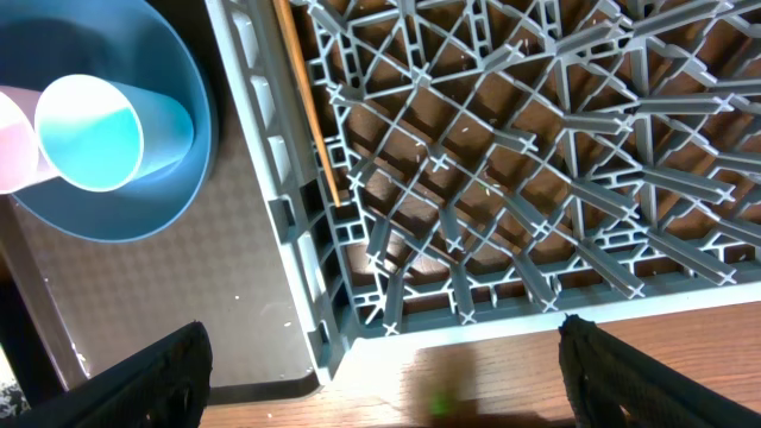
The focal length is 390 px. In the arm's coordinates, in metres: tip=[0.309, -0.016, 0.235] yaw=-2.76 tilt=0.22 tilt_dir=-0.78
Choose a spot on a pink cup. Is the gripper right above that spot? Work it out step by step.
Pink cup: pixel (25, 168)
Going straight down, the gripper lands at: (402, 193)
Error right in the picture ≈ -0.263 m
Error up in the picture ≈ 0.024 m
Picture right, in the arm's axes = (cos(yaw), sin(yaw)) = (cos(-2.76), sin(-2.76)) = (-0.928, -0.372)
Picture up, in the arm's axes = (-sin(yaw), cos(yaw)) = (0.372, -0.928)
Move = error right × picture right + error up × picture up = -0.263 × (-0.928, -0.372) + 0.024 × (0.372, -0.928) = (0.253, 0.076) m
Goal = tip + move = (0.309, -0.016) + (0.253, 0.076) = (0.562, 0.060) m
Length of the move = √(0.253² + 0.076²) = 0.264 m
Lined up (within 0.02 m)? 0.264 ≥ 0.02, so no
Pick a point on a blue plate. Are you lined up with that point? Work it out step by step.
Blue plate: pixel (109, 39)
Going straight down, the gripper lands at: (402, 193)
Error right in the picture ≈ -0.249 m
Error up in the picture ≈ 0.124 m
Picture right, in the arm's axes = (cos(yaw), sin(yaw)) = (cos(-2.76), sin(-2.76)) = (-0.928, -0.372)
Picture up, in the arm's axes = (-sin(yaw), cos(yaw)) = (0.372, -0.928)
Move = error right × picture right + error up × picture up = -0.249 × (-0.928, -0.372) + 0.124 × (0.372, -0.928) = (0.277, -0.022) m
Goal = tip + move = (0.309, -0.016) + (0.277, -0.022) = (0.586, -0.038) m
Length of the move = √(0.277² + (-0.022)²) = 0.278 m
Lined up (within 0.02 m)? 0.278 ≥ 0.02, so no
